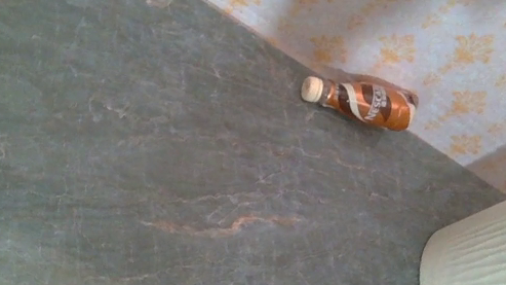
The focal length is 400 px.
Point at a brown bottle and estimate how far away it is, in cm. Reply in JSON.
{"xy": [361, 101], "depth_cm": 54.5}
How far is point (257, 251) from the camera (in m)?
0.428
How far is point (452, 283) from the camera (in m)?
0.486
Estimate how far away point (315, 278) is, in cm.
45.2
